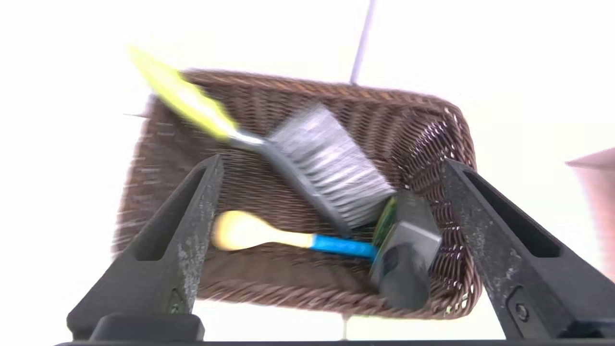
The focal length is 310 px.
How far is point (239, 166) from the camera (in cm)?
36.8
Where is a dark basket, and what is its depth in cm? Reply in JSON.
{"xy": [406, 126], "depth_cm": 32.1}
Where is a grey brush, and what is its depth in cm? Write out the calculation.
Position in the image: (310, 150)
Endpoints: (279, 126), (381, 211)
Apparent size = √((381 − 279)² + (211 − 126)²) = 133 px
Actual size ≈ 13.1 cm
Depth = focal length × actual size / apparent size = 310 × 13.1 / 133 = 30.5 cm
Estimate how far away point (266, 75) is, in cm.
29.8
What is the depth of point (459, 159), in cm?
28.3
